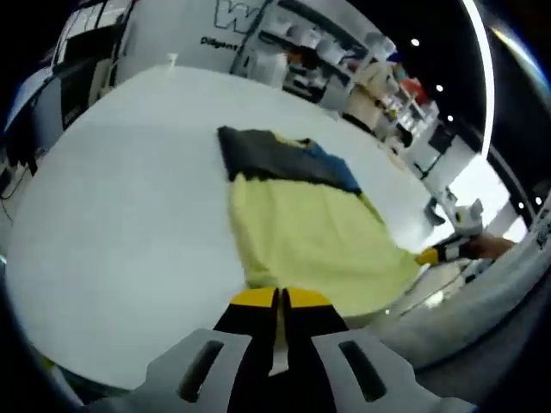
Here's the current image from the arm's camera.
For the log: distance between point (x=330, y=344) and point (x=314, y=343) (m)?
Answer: about 0.006 m
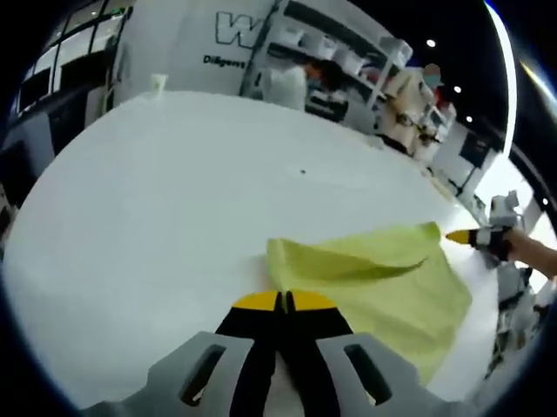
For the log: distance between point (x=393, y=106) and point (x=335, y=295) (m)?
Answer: about 1.586 m
